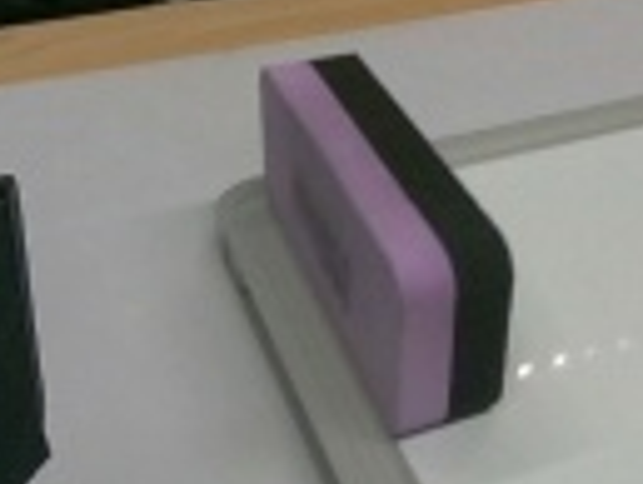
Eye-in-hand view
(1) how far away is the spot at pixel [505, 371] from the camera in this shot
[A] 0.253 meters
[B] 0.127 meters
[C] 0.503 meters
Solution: A
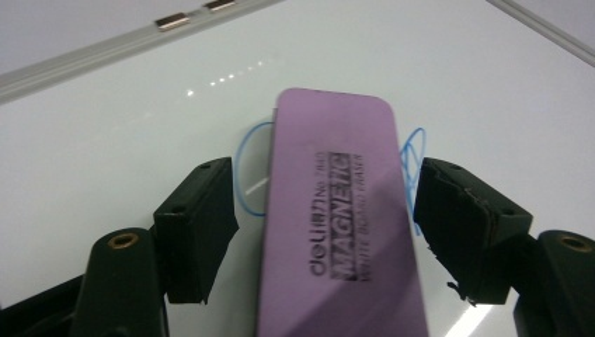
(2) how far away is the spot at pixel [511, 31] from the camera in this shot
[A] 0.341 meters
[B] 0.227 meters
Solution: B
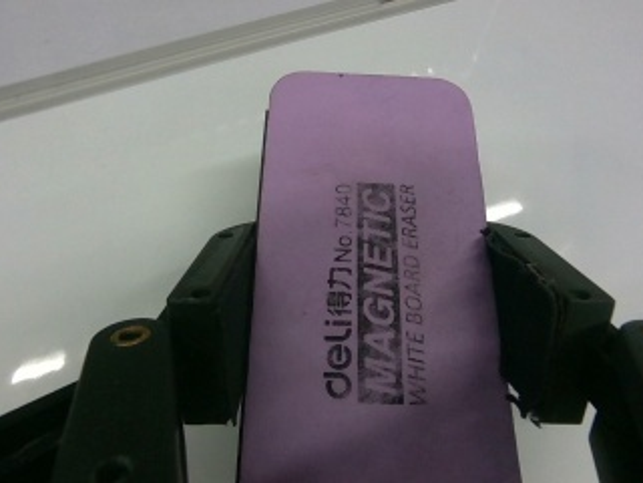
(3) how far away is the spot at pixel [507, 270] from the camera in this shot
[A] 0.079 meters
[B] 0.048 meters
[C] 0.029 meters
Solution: A
